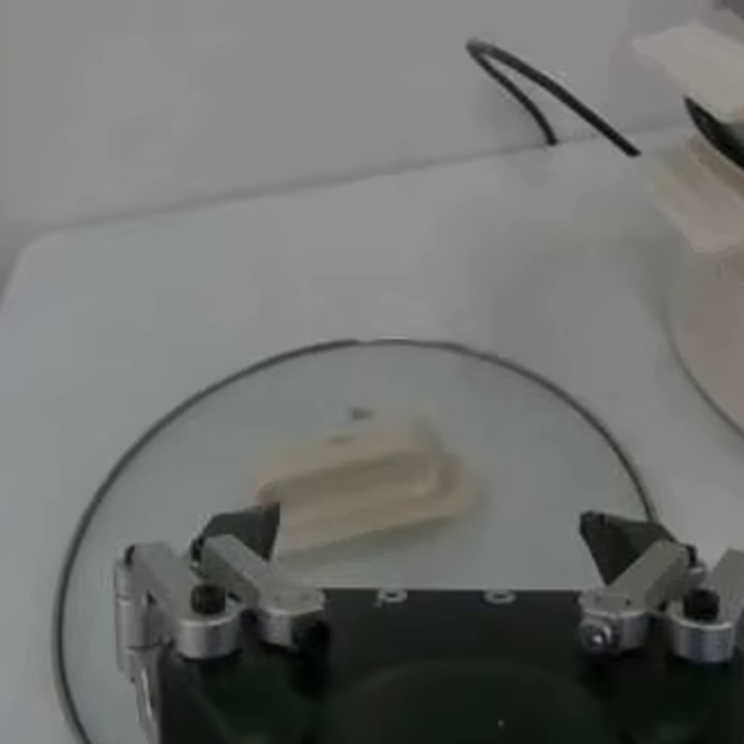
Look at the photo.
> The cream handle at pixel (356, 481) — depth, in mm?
324 mm.
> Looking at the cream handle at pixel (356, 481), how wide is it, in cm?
Around 5.0 cm, I'd say.
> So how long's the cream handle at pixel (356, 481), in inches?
Maybe 3.6 in.
